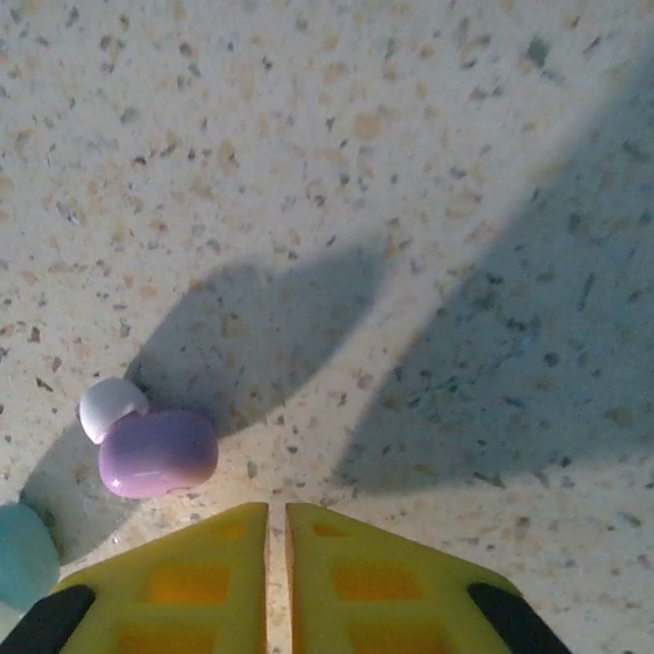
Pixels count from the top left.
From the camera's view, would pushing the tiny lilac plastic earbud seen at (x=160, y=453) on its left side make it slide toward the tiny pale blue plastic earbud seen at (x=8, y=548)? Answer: No.
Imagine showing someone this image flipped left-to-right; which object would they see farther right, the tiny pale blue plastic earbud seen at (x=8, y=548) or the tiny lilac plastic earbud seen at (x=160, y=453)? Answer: The tiny pale blue plastic earbud.
